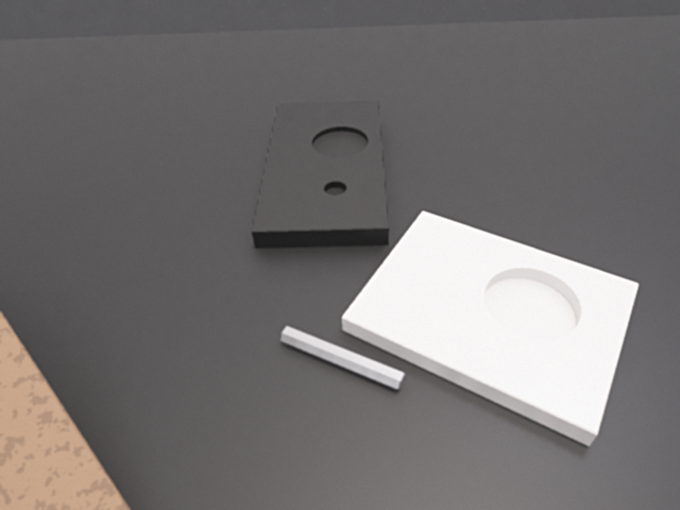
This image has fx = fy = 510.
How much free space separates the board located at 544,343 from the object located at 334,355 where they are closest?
0.7cm
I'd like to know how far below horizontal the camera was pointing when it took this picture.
45 degrees
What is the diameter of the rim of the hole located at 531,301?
3.5cm
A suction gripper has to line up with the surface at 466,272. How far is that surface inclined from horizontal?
0 degrees
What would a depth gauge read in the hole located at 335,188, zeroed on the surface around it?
0.4cm
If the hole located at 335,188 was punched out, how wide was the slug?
1.1cm
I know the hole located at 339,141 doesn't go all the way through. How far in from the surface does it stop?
0.3cm
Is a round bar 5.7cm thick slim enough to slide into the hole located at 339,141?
no
